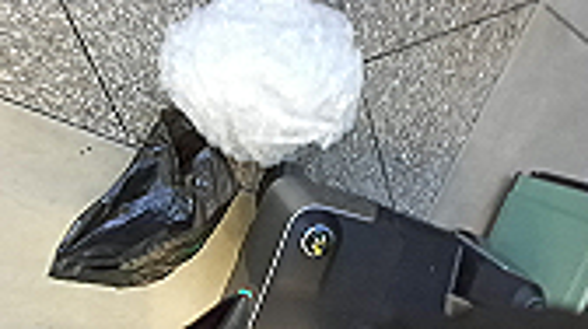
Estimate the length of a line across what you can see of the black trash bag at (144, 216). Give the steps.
True size ≈ 16.9 cm
Endpoints: (110, 189), (189, 253)
Size in pixels = √((189 − 110)² + (253 − 189)²) = 102 px
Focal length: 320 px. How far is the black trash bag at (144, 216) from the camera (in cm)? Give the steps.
Depth = focal length × true size ÷ size in pixels = 320 × 16.9 ÷ 102 = 53.0 cm
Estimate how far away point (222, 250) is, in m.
0.783
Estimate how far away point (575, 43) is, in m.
0.992
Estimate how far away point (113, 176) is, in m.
0.693
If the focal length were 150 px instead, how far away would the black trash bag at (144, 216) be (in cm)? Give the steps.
Depth = focal length × true size ÷ size in pixels = 150 × 16.9 ÷ 102 = 24.9 cm
